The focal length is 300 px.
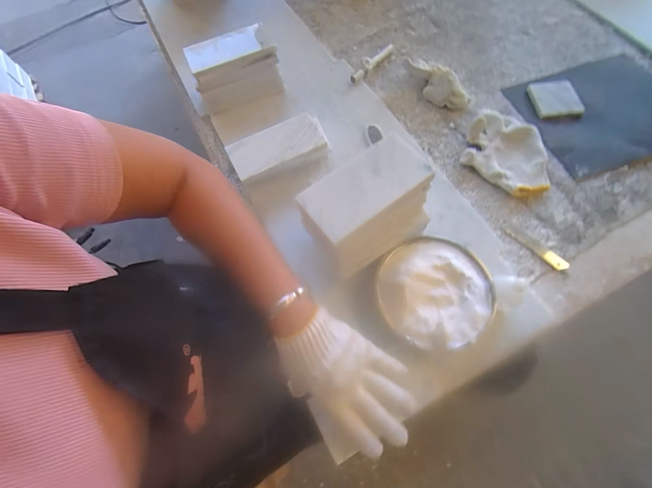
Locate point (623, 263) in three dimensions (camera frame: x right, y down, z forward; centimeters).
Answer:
(43.5, 2.8, 43.8)

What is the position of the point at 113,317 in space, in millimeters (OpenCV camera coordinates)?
(-155, 54, 219)

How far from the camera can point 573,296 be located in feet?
1.41

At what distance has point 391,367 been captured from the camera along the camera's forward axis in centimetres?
34.7

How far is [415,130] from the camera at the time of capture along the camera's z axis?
0.55 meters

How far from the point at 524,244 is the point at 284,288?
0.37 metres

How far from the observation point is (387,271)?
0.40 metres

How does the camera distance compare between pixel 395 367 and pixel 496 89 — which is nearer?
pixel 395 367

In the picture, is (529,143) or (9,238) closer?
(9,238)

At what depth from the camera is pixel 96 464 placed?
7.54 inches

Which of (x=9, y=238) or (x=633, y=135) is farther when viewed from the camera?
(x=633, y=135)

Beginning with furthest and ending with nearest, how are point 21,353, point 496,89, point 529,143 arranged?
1. point 496,89
2. point 529,143
3. point 21,353

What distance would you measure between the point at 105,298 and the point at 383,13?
77.4cm

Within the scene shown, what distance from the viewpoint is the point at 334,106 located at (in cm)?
57.8

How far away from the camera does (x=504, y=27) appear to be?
641mm

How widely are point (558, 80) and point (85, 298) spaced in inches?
30.95

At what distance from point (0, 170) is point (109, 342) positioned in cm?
12.6

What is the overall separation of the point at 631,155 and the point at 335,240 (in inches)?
21.40

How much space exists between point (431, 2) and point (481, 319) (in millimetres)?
720

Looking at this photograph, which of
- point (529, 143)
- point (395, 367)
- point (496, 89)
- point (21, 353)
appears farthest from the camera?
point (496, 89)

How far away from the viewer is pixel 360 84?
586mm

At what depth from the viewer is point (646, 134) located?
1.662 ft

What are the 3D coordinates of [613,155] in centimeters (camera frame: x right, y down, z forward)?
(48.1, -14.8, 50.1)
